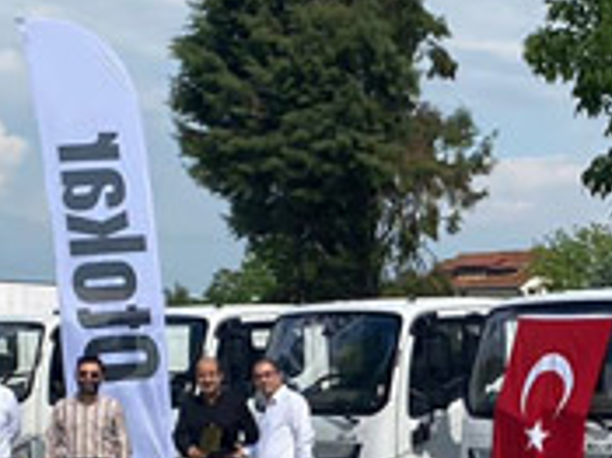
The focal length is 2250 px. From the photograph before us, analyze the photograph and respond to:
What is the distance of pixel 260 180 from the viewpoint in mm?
55602

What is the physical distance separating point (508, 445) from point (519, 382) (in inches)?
16.0

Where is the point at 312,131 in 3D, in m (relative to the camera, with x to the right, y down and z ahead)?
(0.18, -2.35, 54.58)

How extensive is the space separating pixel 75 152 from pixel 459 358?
3533 millimetres

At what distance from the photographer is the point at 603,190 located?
76.6 ft

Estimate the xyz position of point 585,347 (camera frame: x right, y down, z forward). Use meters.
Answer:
(1.76, 0.75, 14.11)

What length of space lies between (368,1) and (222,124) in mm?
4735

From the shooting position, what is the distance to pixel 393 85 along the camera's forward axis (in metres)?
55.6

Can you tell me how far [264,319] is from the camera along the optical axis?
18.5 meters

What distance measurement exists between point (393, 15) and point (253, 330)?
39.0 metres

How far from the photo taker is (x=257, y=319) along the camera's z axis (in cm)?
1852

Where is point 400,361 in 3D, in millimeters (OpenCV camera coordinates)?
(662, 935, 15885)

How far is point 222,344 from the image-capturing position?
18.5 m

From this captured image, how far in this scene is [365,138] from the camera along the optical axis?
180ft

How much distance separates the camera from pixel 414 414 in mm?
15779

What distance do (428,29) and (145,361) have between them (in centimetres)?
4140

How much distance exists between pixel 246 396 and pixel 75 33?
3556 millimetres

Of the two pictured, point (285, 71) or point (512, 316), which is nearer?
point (512, 316)

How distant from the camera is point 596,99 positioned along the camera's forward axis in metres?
22.9
